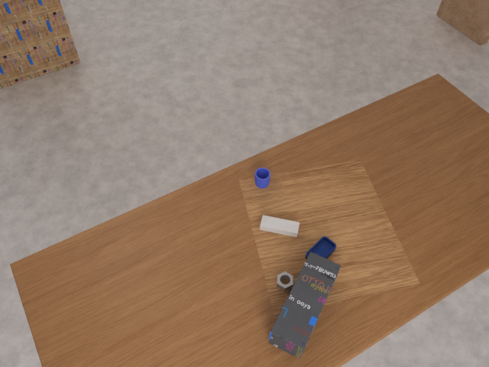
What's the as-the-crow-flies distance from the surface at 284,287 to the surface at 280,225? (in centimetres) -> 14
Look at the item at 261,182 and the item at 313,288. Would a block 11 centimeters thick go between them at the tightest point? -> Yep.
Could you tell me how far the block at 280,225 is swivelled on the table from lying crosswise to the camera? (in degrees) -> 13
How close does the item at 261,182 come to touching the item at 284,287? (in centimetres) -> 22
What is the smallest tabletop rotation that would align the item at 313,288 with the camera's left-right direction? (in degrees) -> 62
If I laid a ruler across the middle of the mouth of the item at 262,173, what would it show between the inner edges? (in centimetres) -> 3
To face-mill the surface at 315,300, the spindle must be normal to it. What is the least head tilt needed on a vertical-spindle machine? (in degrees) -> 0
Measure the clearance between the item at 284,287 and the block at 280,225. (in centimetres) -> 9
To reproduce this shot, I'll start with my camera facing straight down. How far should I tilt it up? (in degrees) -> 37
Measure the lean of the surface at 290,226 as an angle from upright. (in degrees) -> 90
